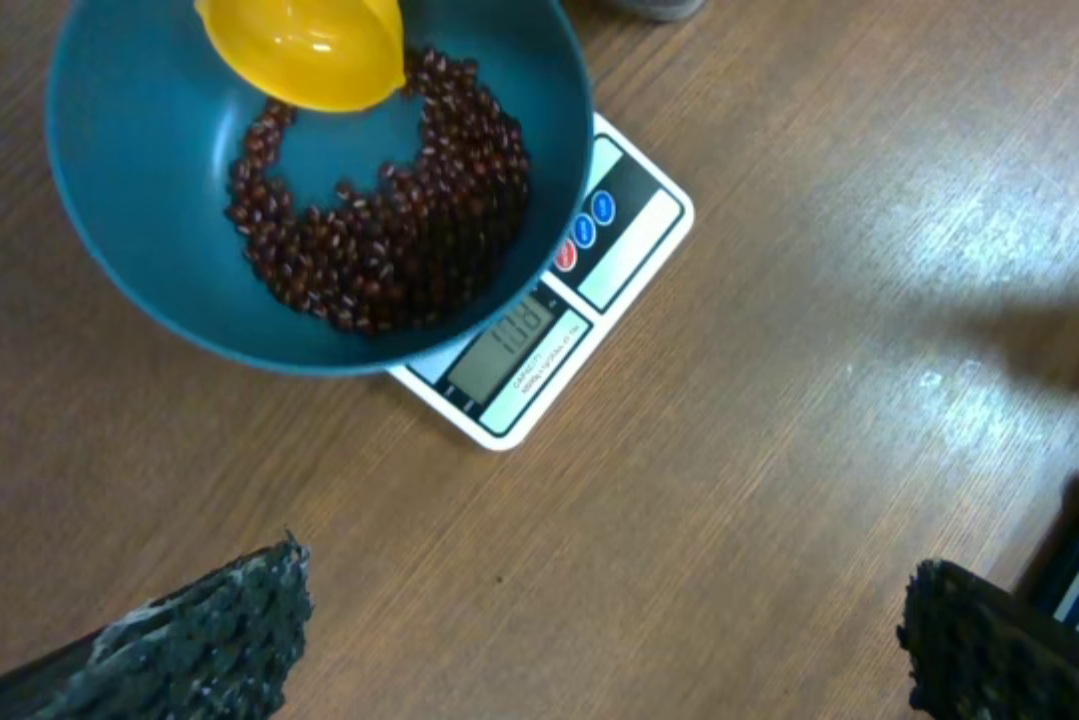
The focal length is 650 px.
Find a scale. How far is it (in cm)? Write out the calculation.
Pixel: (490, 379)
Opposite edges: (447, 416), (650, 164)
Apparent size = √((650 − 447)² + (416 − 164)²) = 324 px
Physical size ≈ 15.0 cm
Depth = focal length × physical size / apparent size = 650 × 15.0 / 324 = 30.1 cm
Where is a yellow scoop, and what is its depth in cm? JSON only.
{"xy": [312, 51], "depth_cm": 26.6}
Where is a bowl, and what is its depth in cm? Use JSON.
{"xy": [148, 109], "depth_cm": 24.5}
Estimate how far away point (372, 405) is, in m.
0.297
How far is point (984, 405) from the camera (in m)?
0.343
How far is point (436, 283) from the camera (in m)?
0.290
